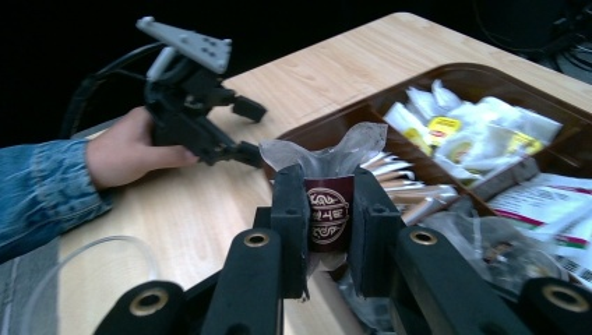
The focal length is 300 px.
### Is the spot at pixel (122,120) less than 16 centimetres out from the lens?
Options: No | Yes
No

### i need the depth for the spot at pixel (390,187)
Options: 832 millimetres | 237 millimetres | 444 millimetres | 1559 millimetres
237 millimetres

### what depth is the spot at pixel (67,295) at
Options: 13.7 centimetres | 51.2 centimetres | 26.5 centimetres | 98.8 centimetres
26.5 centimetres

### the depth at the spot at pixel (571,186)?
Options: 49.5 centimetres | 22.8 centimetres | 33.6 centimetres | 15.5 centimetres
22.8 centimetres

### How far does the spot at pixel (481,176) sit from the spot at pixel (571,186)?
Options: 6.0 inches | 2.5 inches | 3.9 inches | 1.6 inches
2.5 inches

